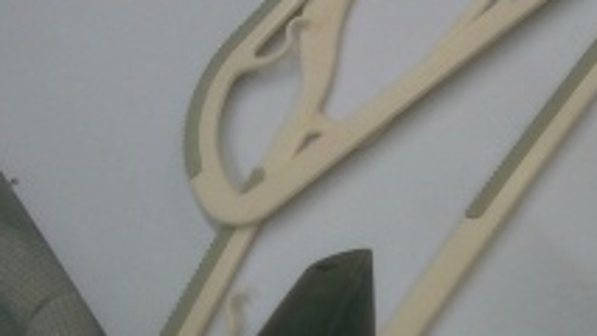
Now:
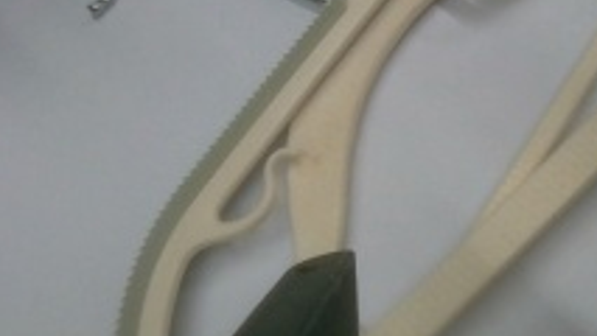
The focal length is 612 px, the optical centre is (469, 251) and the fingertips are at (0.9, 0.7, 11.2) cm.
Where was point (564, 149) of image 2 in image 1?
[474, 26]
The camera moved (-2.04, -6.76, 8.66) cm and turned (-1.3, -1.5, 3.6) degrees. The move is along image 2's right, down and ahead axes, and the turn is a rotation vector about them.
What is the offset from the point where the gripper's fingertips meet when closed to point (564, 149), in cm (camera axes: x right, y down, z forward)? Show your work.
Match in image 1: (474, 26)
Lens distortion: small
Corrected for the turn = (474, 26) rotated by (1.3, 1.5, -3.6) degrees = (475, 10)
Shift in y = 10 − 149 = -139 px
Pixels from centre = 10 − 251 = -241 px
Depth = (focal length × move down − pixels from centre × move ahead) / shift = (612 × (-6.76) − (-241) × 8.66) / (-139) = (-4137.12 − (-2087.06)) / (-139) = -2050.06 / (-139) = 14.7 cm
Right of the camera = (x − centre x) × depth / focal length = (564 − 469) × 14.7 / 612 = 2.3 cm
Down from the camera = (y − centre y) × depth / focal length = (149 − 251) × 14.7 / 612 = -2.4 cm
Offset = (right, down, depth) − fingertips = (2.3, -2.4, 14.7) − (0.9, 0.7, 11.2) = (1.4, -3.1, 3.5) cm
Would the fingertips close on that exact spot? no
